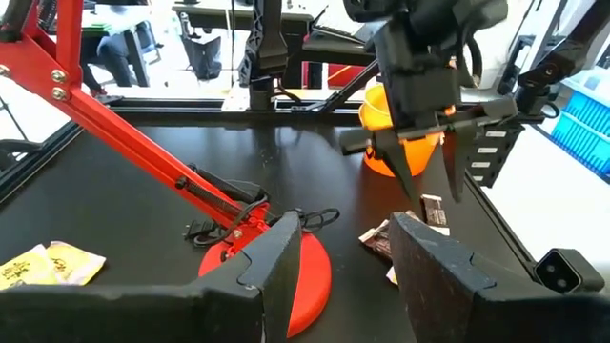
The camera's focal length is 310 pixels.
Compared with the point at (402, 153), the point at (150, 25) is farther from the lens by 1814 mm.
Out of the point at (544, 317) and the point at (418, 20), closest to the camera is the point at (544, 317).
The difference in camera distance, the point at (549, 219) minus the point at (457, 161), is 1308 mm.
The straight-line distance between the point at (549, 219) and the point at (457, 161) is 1748 mm.
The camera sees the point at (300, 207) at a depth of 458 mm.
